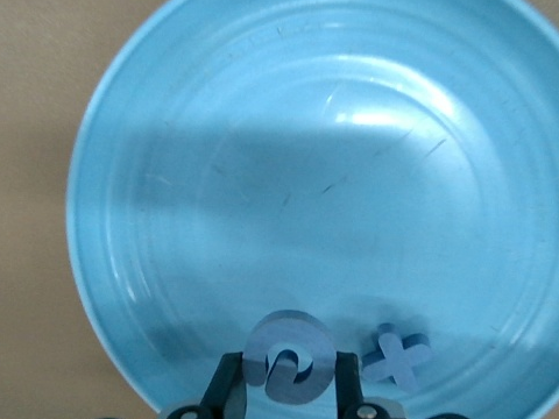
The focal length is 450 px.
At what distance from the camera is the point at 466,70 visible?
15.3 centimetres

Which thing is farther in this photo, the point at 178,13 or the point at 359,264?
the point at 359,264

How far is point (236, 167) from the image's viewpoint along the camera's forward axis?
17.8 centimetres

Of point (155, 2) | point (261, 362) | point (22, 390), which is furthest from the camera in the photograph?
point (22, 390)

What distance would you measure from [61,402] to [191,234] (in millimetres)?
110

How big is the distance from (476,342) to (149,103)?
0.513 feet

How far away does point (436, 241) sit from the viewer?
0.557 ft

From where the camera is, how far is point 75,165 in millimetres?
167

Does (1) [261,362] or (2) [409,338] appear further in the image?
(2) [409,338]

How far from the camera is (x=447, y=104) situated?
0.159 meters

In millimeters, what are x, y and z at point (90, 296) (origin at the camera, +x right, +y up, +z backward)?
(-72, -33, -179)

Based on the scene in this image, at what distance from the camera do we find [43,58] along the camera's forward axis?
0.615ft

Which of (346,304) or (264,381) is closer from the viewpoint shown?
(264,381)

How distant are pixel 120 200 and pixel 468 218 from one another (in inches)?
5.29

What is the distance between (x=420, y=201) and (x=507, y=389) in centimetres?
7.9

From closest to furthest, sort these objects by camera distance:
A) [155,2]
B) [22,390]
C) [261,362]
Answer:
[261,362] → [155,2] → [22,390]

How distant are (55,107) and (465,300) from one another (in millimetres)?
182

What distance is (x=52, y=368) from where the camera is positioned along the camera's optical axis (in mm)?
216

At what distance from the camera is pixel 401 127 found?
164mm

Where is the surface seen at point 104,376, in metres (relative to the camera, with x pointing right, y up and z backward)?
(-0.080, -0.077, -0.213)

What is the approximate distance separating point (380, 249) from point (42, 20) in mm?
160

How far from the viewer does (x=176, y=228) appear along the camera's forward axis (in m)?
0.186

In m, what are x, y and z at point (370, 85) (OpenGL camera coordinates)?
(0.034, 0.045, -0.163)
